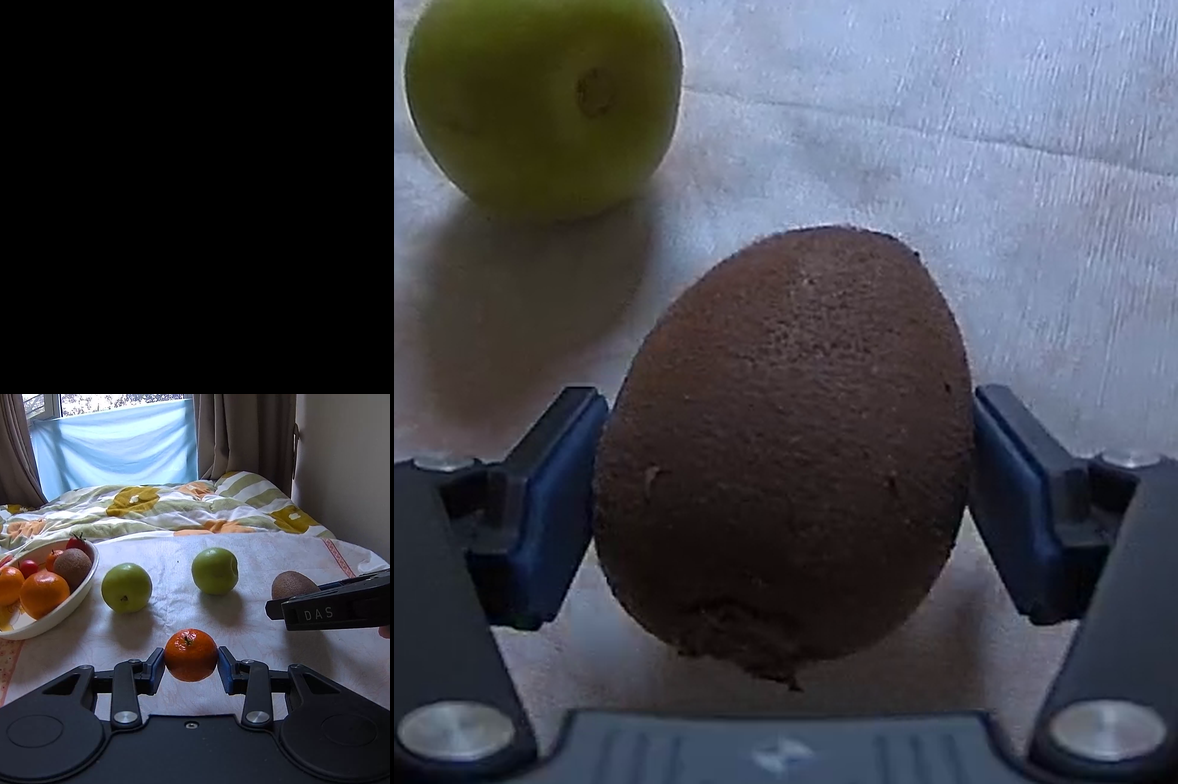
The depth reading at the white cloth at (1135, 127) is 22 centimetres.
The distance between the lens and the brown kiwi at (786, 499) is 11 centimetres.
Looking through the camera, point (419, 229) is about 22 centimetres away.
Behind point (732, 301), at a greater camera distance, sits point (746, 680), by 4 centimetres.
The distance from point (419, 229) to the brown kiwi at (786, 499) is 14 centimetres.
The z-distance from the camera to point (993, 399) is 13 centimetres.
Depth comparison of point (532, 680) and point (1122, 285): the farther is point (1122, 285).
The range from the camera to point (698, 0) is 25 centimetres.
